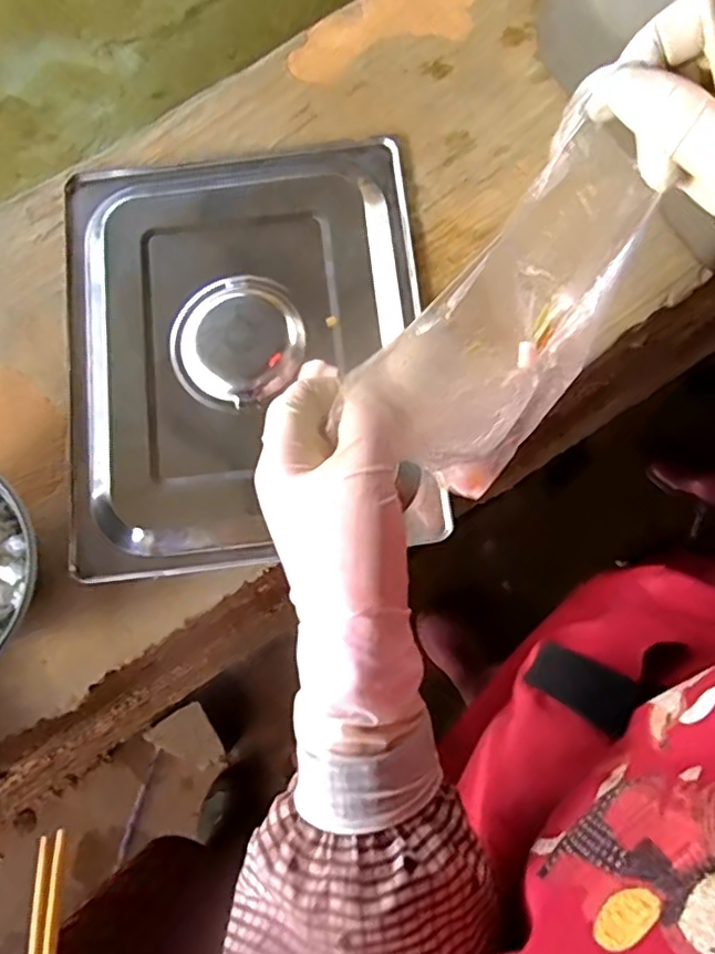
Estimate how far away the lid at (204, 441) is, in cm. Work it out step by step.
Opposite edges: (241, 157), (241, 564)
True size ≈ 29.9 cm
Apparent size = 564 - 157 = 407 px
Focal length ≈ 650 px
Distance from the camera = focal length × true size / apparent size = 650 × 29.9 / 407 = 47.8 cm
